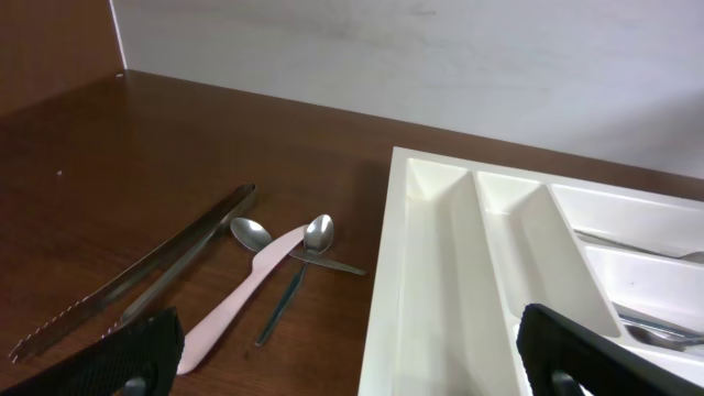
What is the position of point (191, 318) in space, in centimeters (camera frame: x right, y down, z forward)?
(-12.1, 8.9, 26.6)

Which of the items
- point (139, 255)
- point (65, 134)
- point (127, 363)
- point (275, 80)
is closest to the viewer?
point (127, 363)

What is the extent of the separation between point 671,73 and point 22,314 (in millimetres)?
767

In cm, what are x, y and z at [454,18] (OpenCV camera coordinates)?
(14.5, -26.0, 50.9)

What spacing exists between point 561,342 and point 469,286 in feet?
0.80

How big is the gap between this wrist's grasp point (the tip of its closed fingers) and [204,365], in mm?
192

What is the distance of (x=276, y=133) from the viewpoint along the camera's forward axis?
1.703ft

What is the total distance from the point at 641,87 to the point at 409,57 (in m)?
0.34

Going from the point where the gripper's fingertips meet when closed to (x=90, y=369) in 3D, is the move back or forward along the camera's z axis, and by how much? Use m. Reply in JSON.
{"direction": "back", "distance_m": 0.031}

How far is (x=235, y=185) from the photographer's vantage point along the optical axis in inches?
15.98

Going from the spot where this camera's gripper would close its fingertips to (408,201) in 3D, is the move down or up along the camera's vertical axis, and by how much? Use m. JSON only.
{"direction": "up", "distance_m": 0.030}

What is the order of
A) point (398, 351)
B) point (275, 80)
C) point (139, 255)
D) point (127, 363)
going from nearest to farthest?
point (127, 363) < point (398, 351) < point (139, 255) < point (275, 80)

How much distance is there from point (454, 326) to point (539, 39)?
1.423 ft

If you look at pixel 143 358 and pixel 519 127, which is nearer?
pixel 143 358

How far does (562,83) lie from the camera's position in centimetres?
52.8

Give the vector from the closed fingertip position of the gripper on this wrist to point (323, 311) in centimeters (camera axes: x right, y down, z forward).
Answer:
(-2.3, 5.6, 18.9)

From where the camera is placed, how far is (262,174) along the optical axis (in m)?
0.43

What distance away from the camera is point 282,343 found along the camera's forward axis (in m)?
0.26

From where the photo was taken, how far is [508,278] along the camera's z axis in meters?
0.34

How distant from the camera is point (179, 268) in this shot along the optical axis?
298 mm

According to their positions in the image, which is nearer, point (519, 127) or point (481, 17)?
point (481, 17)

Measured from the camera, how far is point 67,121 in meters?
0.48

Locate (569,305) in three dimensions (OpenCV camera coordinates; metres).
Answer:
(0.182, 0.090, 0.298)

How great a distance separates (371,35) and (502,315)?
45.1 centimetres

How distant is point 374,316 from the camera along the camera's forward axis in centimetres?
22.6

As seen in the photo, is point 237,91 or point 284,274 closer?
point 284,274

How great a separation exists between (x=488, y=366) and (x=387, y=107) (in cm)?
44.8
